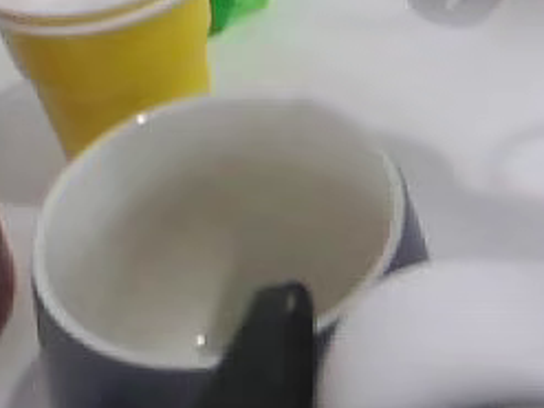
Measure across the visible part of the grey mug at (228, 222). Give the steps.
Physical size: about 7.6 cm
Edges: (35, 290), (395, 164)
Apparent size = sqrt((395 - 35)^2 + (290 - 164)^2) = 381 px
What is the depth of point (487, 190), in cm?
33.7
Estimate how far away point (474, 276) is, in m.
0.089
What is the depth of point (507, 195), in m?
0.334
